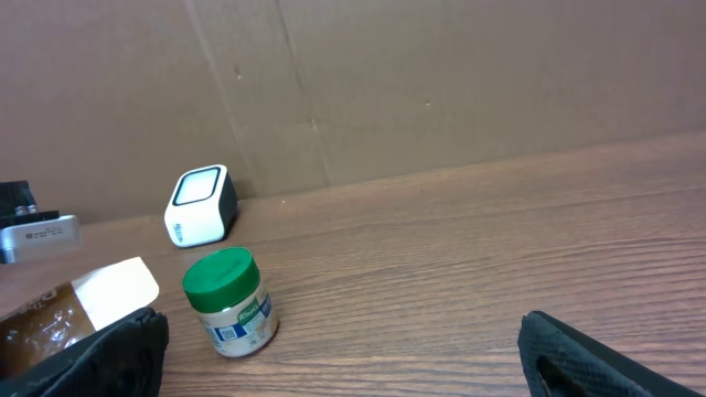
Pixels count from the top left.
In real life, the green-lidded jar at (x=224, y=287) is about 0.10 metres long.
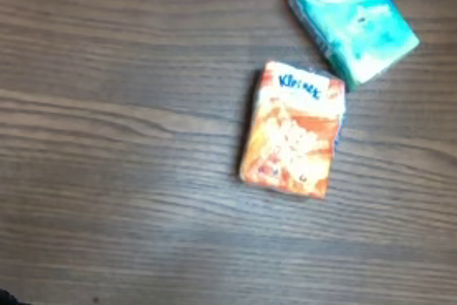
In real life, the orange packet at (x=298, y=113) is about 0.07 metres long.
